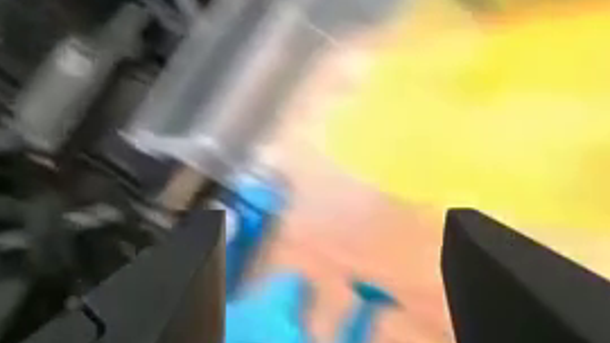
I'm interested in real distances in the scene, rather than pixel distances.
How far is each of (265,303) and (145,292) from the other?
1.627 feet

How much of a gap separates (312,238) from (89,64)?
0.796 metres

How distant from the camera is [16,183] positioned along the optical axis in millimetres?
621

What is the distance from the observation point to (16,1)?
3328mm

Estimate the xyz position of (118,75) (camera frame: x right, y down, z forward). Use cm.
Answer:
(-32.1, -16.6, 124.4)

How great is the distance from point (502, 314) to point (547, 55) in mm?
442

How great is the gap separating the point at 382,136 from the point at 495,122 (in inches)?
3.26

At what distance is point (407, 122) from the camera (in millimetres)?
550

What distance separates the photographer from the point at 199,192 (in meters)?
0.846

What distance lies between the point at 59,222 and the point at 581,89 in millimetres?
413

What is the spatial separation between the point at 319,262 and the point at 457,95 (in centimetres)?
16.4

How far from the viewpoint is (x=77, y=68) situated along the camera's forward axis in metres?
1.249

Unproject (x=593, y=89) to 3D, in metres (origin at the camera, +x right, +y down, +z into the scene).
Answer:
(0.171, -0.050, 0.441)

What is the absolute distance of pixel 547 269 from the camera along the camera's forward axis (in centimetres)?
8.5

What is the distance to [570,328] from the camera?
0.237 feet

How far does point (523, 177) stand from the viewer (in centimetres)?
42.6

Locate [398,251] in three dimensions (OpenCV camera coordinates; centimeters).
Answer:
(6.2, 5.2, 50.1)

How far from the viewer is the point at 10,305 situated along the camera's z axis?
1.023 m
